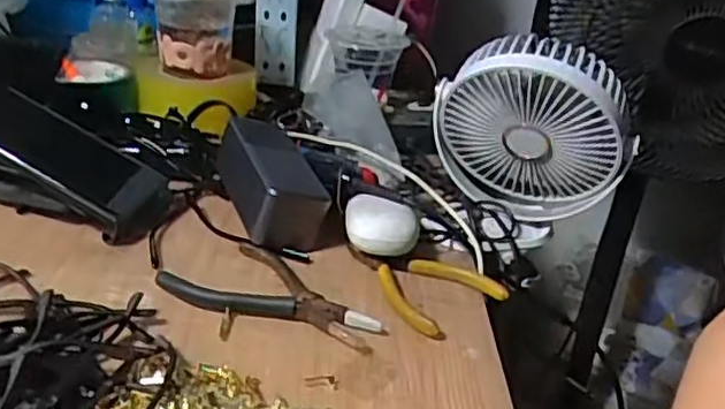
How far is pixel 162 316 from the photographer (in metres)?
0.464

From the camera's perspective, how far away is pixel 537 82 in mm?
524

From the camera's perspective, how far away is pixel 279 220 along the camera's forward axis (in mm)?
531

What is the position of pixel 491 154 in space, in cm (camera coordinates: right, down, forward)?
(11.0, -4.2, 60.9)

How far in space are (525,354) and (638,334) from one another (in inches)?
10.99

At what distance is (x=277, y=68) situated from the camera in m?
0.884

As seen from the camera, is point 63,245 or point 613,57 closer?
point 63,245

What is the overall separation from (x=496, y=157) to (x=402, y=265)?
0.141 meters

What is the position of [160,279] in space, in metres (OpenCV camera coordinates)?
(-0.138, 0.051, 0.490)

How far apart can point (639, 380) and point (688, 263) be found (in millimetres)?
242

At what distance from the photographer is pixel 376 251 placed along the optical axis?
52.9cm

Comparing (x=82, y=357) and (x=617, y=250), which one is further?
(x=617, y=250)

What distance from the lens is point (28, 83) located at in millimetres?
611

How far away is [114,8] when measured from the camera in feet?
2.746

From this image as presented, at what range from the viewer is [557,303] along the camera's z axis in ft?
4.859

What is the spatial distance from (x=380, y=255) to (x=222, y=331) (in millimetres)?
134

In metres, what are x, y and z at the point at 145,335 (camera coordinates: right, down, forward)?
(-0.134, 0.081, 0.443)

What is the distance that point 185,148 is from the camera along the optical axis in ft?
2.171

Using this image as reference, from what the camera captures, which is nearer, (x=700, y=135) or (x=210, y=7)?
(x=210, y=7)

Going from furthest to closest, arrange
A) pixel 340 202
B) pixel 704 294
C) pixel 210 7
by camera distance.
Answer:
pixel 704 294, pixel 210 7, pixel 340 202

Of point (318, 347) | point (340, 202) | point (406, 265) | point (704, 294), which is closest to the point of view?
point (318, 347)

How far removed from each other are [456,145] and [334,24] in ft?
1.004

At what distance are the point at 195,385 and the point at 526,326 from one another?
1.214 m
